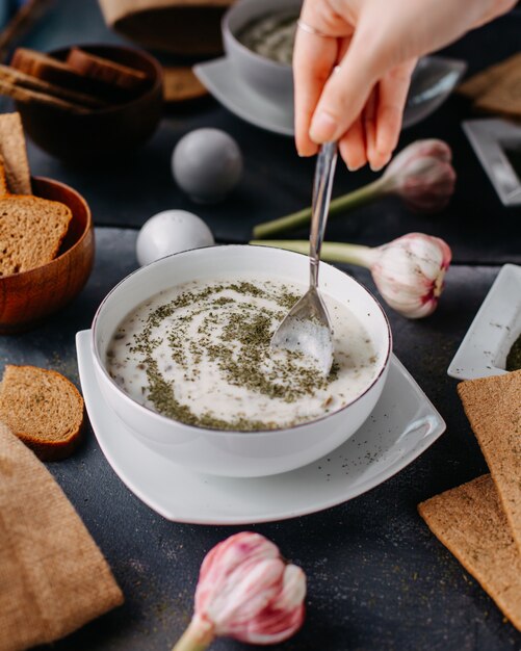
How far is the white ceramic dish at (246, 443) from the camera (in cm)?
53.5
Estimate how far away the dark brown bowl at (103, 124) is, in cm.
83.8
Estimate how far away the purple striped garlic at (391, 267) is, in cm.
70.1
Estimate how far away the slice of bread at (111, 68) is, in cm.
83.8
